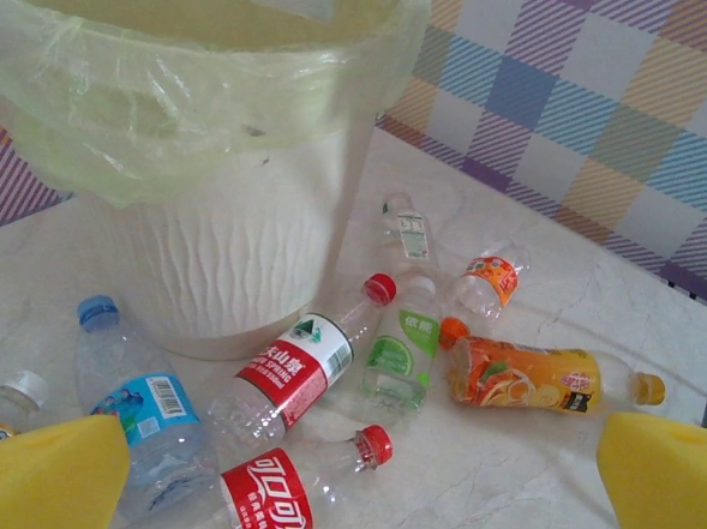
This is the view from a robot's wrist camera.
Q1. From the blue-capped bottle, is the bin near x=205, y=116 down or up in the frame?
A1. up

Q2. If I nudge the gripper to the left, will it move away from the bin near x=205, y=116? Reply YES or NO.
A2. NO.

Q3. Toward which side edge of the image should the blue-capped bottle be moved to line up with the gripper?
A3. right

